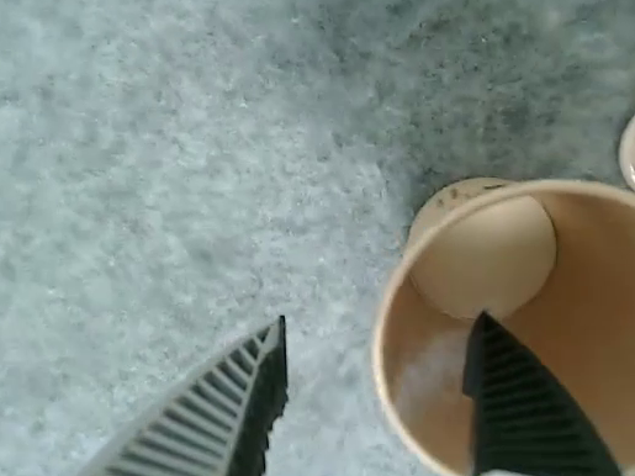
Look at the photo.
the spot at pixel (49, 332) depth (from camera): 0.24 m.
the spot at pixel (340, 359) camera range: 0.21 m.
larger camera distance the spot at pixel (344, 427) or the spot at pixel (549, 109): The spot at pixel (344, 427).
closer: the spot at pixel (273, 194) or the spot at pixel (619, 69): The spot at pixel (619, 69).
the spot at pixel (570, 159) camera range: 0.18 m.
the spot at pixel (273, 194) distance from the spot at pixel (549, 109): 0.10 m.
